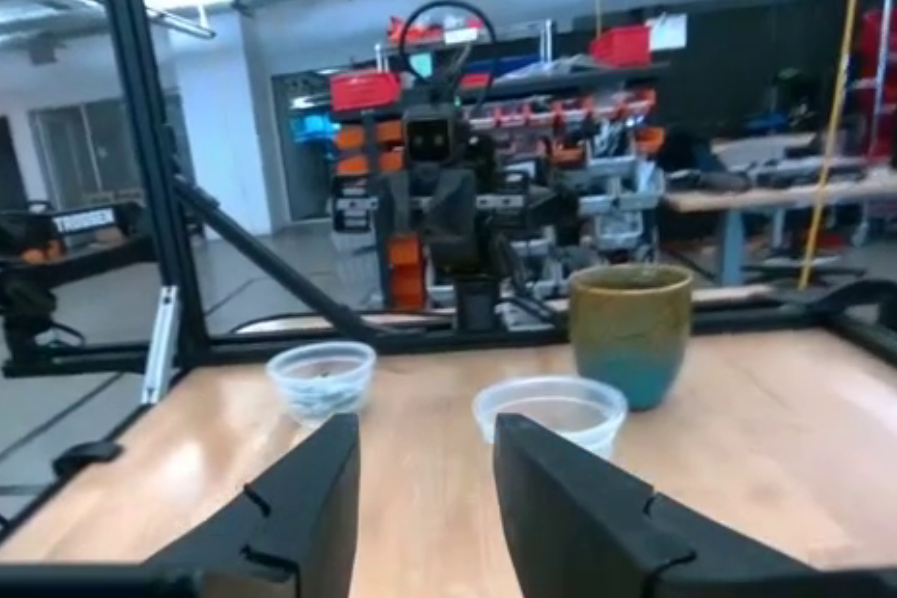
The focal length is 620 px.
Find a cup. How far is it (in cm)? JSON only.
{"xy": [627, 298], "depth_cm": 48.7}
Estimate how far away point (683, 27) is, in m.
3.631
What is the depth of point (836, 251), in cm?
360.1
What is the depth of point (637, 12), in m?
4.122
